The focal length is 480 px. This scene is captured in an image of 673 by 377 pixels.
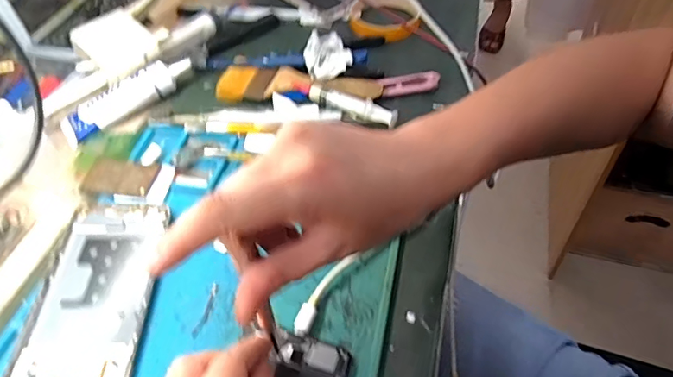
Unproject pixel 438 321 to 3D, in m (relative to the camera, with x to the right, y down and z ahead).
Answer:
(0.067, 0.088, 0.316)

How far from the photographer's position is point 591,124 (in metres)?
0.335

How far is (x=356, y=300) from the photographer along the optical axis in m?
0.326

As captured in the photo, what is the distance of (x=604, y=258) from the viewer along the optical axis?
1.165 meters

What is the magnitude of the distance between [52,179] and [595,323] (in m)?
1.185

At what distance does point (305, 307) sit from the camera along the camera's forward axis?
1.038 feet

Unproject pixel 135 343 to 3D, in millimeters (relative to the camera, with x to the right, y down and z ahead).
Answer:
(-131, 101, 312)

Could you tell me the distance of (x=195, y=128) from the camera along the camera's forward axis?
0.445 metres

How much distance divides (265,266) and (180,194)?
7.56 inches

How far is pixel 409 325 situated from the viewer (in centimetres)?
31.3

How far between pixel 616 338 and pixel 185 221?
4.009ft

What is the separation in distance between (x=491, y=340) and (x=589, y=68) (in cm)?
35.4

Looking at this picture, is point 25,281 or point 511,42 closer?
point 25,281

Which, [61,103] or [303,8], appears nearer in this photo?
[61,103]

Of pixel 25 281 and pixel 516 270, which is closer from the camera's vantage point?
pixel 25 281

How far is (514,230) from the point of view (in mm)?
1226

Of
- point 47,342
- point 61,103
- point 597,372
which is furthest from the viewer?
point 597,372

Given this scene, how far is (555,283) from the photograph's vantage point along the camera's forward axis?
1.182m

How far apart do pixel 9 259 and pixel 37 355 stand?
10.4 cm

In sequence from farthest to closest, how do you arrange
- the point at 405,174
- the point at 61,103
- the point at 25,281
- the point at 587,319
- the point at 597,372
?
the point at 587,319 > the point at 597,372 > the point at 61,103 > the point at 25,281 > the point at 405,174

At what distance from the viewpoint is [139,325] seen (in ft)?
1.046

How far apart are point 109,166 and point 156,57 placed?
136 mm

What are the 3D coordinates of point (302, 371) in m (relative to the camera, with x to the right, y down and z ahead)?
(-0.020, 0.111, 0.289)
